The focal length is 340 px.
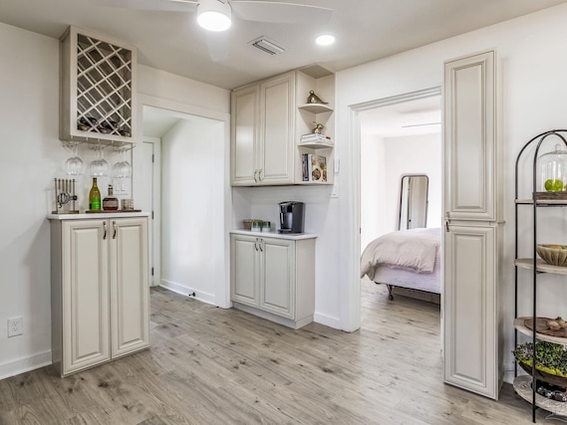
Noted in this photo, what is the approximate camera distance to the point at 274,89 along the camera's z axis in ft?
11.1

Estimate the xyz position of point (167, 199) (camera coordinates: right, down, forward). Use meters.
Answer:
(-1.63, -0.18, 4.84)

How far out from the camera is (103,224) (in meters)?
2.51

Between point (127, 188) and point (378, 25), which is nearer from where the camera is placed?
point (378, 25)

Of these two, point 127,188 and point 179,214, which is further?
point 179,214

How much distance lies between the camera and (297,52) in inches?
112

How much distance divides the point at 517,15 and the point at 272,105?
202 cm

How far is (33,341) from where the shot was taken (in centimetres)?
250

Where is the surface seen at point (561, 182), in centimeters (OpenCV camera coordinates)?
(161, -17, 201)

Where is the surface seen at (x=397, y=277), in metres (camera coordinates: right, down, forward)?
(1.37, 0.78, 4.16)

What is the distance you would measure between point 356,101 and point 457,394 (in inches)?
95.1

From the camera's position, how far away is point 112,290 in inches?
101

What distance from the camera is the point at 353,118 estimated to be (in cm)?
324

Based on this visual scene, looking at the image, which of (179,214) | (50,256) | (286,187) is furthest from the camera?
(179,214)

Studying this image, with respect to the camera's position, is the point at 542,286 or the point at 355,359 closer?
the point at 542,286

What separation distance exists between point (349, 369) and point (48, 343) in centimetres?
225

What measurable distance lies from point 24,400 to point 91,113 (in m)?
1.99

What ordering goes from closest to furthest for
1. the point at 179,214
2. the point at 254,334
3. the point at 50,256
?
the point at 50,256 → the point at 254,334 → the point at 179,214

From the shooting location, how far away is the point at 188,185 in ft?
14.5

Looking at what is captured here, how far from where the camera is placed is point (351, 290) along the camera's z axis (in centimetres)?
324

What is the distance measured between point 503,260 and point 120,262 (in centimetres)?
275

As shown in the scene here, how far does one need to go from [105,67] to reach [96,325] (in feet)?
6.48

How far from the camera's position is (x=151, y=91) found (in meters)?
3.17
